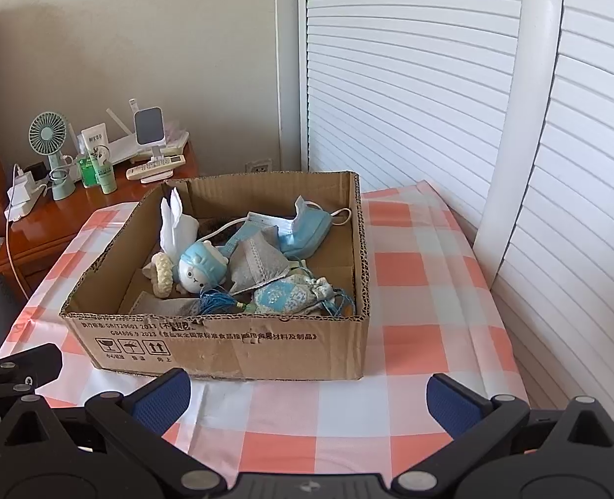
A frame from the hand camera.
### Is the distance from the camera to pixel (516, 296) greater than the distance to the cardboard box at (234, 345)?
yes

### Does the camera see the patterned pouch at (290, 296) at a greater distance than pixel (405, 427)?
yes

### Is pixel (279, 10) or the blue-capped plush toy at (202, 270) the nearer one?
the blue-capped plush toy at (202, 270)

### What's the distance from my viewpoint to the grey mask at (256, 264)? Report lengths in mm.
347 millimeters

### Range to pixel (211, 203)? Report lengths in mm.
476 millimeters

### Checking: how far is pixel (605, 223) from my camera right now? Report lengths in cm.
25.7 centimeters

